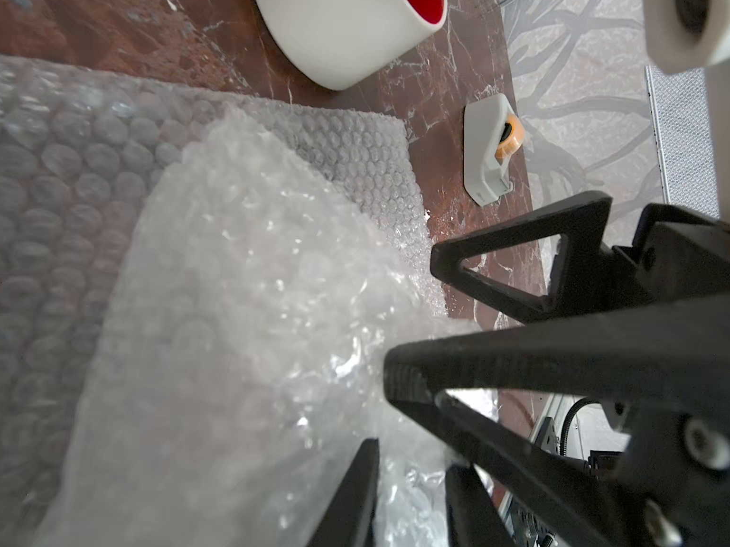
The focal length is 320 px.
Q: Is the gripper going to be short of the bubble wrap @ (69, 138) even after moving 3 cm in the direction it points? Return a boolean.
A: true
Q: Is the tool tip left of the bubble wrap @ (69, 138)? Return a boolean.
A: false
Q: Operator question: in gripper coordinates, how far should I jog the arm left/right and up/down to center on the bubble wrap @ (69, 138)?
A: left 12.0 cm, up 7.7 cm
